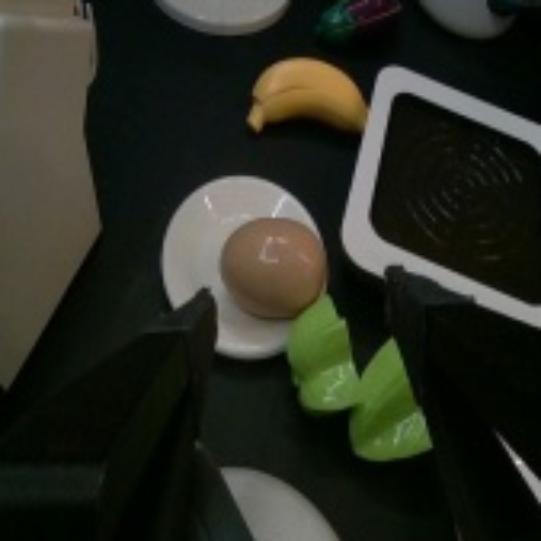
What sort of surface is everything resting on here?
The things are resting on a dark, nearly black surface.

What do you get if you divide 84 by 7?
It's 12.

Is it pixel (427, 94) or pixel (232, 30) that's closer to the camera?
pixel (427, 94)

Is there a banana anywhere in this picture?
Yes, there is.

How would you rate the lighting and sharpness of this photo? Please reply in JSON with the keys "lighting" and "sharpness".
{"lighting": "dim", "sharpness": "slightly blurry"}

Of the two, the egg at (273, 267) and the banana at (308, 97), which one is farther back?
the banana

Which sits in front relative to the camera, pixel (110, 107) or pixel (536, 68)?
pixel (110, 107)

